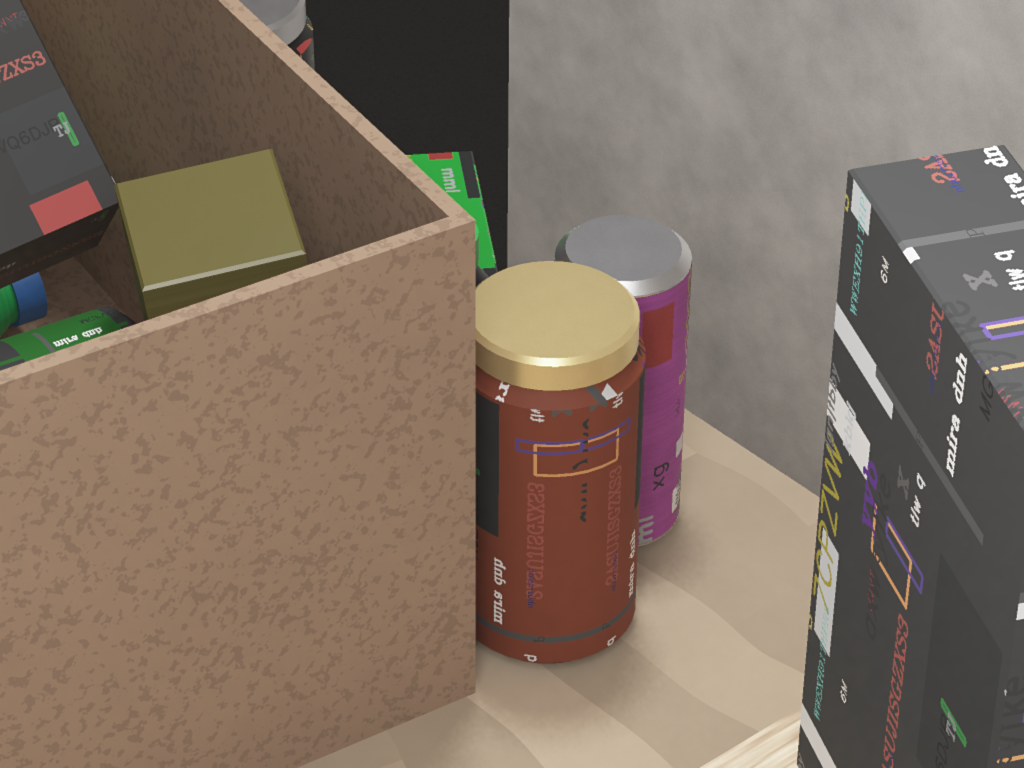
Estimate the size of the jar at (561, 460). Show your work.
Physical size ≈ 15.8 cm
Edges: (561, 261), (561, 662)
Size in pixels = 662 - 261 = 401 px
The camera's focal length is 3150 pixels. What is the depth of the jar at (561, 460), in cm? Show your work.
Depth = focal length * physical size / size in pixels = 3150 * 15.8 / 401 = 124.1 cm
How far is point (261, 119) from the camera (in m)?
1.192
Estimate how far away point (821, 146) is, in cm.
171.8
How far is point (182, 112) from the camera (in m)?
1.259
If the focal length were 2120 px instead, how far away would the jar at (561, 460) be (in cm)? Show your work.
Depth = focal length * physical size / size in pixels = 2120 * 15.8 / 401 = 83.5 cm
